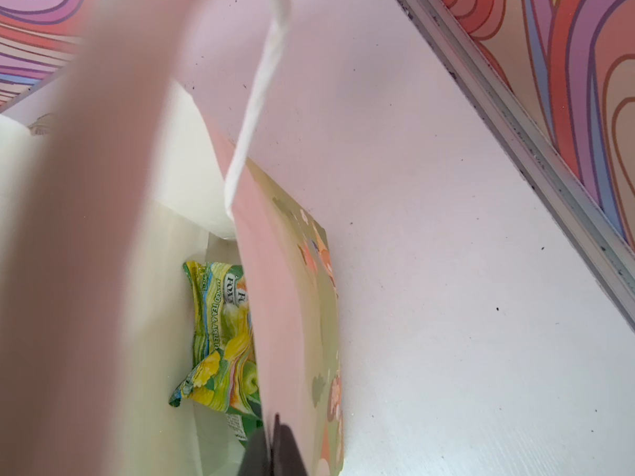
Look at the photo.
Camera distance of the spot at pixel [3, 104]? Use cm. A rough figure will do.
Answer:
Roughly 51 cm.
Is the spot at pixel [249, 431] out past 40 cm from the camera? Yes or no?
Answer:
No
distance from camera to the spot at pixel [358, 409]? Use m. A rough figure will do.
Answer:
That's 0.34 m.
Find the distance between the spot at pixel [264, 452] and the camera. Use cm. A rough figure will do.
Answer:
It's about 8 cm away.
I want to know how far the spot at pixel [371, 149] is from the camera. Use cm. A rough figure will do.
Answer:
It's 40 cm away.
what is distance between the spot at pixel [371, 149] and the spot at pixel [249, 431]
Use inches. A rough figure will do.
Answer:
It comes to 11 in.
